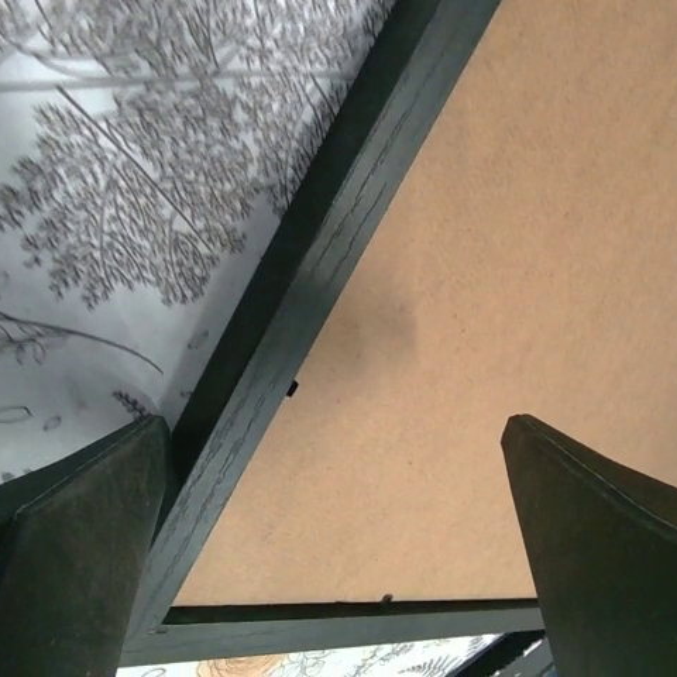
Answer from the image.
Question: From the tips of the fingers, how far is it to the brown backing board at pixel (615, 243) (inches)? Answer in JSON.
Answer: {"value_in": 4.9}

